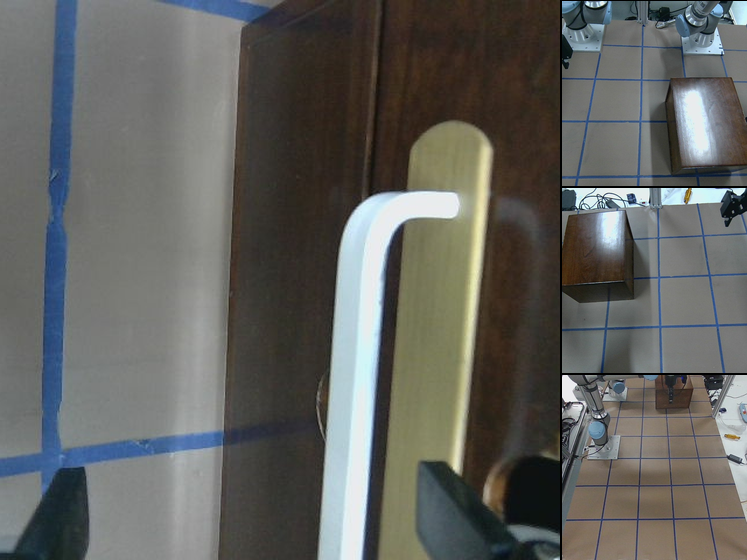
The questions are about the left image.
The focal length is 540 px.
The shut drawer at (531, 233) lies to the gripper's right.
